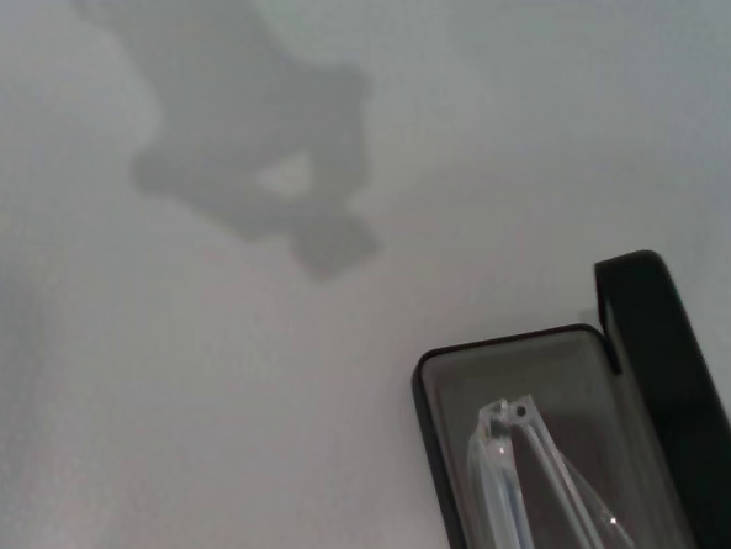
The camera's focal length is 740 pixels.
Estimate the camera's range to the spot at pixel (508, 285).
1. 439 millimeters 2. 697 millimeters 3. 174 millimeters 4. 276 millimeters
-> 4.
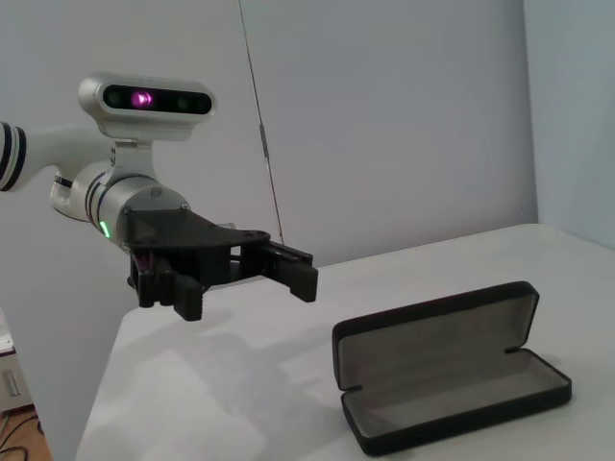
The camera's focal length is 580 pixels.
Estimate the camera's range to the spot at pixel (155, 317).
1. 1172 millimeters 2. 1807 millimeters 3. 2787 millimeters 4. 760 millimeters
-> 4.
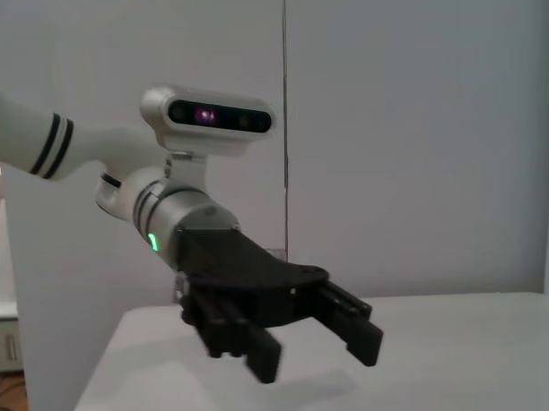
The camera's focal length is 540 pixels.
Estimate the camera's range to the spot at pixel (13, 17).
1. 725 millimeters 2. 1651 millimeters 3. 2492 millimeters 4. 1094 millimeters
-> 1.
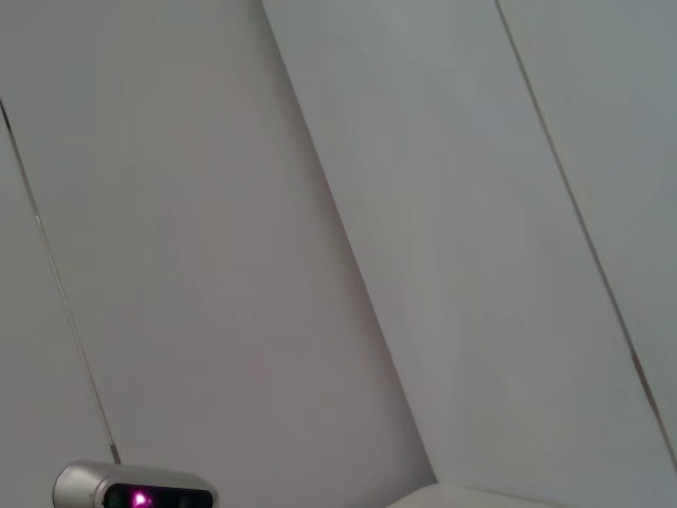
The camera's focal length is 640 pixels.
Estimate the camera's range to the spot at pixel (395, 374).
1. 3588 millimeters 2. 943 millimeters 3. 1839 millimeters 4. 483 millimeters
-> 2.
